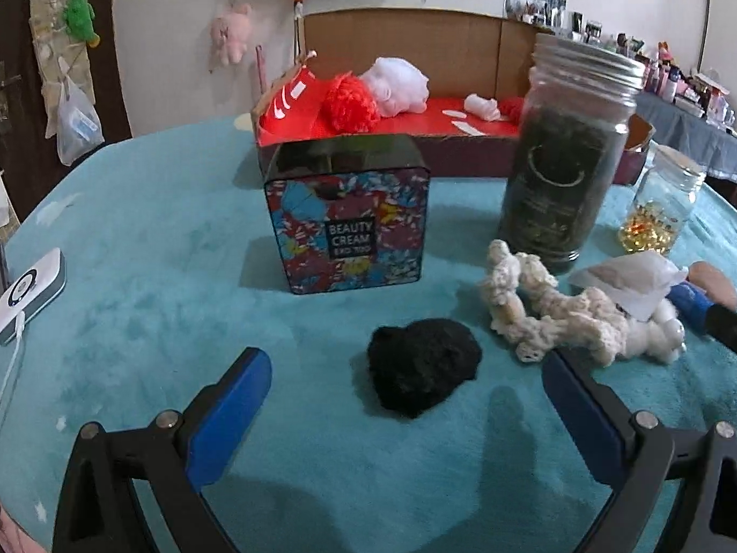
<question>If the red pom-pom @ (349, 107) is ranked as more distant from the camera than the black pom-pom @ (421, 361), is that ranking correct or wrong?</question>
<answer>correct</answer>
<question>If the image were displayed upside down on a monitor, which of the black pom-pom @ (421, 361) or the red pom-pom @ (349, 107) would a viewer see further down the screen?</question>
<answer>the red pom-pom</answer>
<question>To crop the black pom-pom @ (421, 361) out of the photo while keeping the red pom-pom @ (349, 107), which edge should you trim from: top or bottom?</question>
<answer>bottom</answer>
